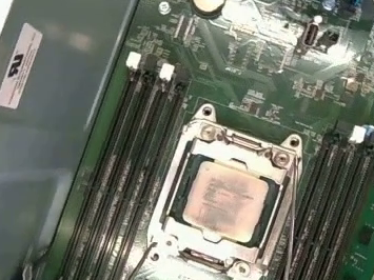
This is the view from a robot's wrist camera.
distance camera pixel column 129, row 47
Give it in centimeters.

25.8

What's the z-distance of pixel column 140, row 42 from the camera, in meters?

0.258

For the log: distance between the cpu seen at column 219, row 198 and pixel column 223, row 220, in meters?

0.013

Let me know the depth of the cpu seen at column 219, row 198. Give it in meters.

0.244

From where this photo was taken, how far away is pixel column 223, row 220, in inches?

9.6

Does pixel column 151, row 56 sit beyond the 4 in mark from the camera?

Yes.

